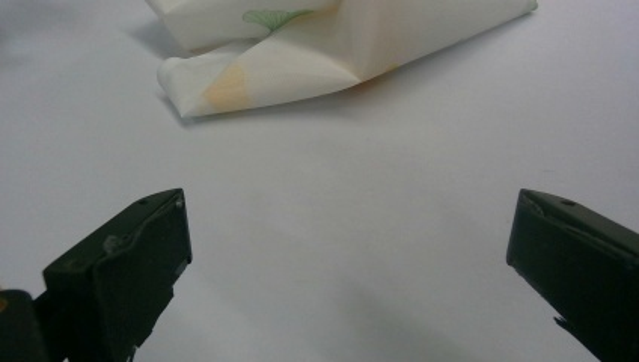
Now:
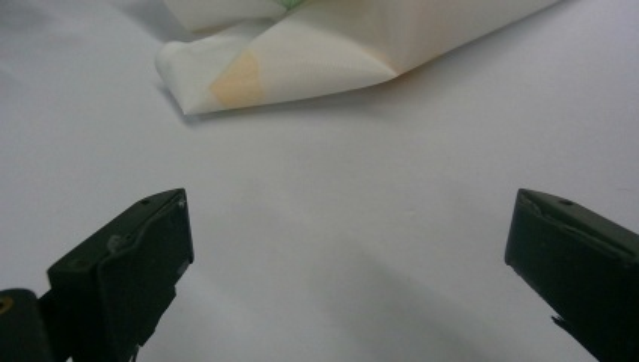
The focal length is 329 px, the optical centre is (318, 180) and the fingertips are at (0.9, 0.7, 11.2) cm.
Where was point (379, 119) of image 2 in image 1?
[350, 122]
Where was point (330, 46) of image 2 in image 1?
[305, 58]
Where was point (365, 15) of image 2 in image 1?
[335, 35]
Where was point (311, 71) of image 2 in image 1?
[289, 79]
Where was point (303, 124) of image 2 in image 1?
[284, 125]
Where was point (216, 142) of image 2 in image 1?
[208, 141]
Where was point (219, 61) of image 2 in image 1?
[211, 72]
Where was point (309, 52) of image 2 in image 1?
[287, 64]
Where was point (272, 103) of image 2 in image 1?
[256, 107]
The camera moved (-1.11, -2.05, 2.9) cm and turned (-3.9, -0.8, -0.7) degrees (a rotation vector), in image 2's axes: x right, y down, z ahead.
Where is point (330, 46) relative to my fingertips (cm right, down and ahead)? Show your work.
In image 1: (305, 58)
Lens distortion: small
Without the rotation = (305, 58) rotated by (3.9, 0.8, 0.7) degrees = (311, 32)
Shift in x = 311 - 330 = -19 px
Pixels from centre = 311 - 318 = -7 px
Depth = (focal length * move right - pixels from centre * move ahead) / shift = (329 * (-1.11) - (-7) * 2.9) / (-19) = (-365.19 - (-20.3)) / (-19) = -344.89 / (-19) = 18.2 cm
Right of the camera = (x - centre x) * depth / focal length = (330 - 318) * 18.2 / 329 = 0.7 cm
Down from the camera = (y - centre y) * depth / focal length = (46 - 180) * 18.2 / 329 = -7.4 cm
Offset = (right, down, depth) - fingertips = (0.7, -7.4, 18.2) - (0.9, 0.7, 11.2) = (-0.2, -8.1, 7.0) cm
Between the fingers? no
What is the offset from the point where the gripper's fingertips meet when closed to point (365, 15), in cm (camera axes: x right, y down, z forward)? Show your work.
In image 1: (335, 35)
Lens distortion: small
Without the rotation = (335, 35) rotated by (3.9, 0.8, 0.7) degrees = (342, 8)
Shift in x = 342 - 365 = -23 px
Pixels from centre = 342 - 318 = 24 px
Depth = (focal length * move right - pixels from centre * move ahead) / shift = (329 * (-1.11) - 24 * 2.9) / (-23) = (-365.19 - 69.6) / (-23) = -434.79 / (-23) = 18.9 cm
Right of the camera = (x - centre x) * depth / focal length = (365 - 318) * 18.9 / 329 = 2.7 cm
Down from the camera = (y - centre y) * depth / focal length = (15 - 180) * 18.9 / 329 = -9.5 cm
Offset = (right, down, depth) - fingertips = (2.7, -9.5, 18.9) - (0.9, 0.7, 11.2) = (1.8, -10.2, 7.7) cm
Between the fingers? no
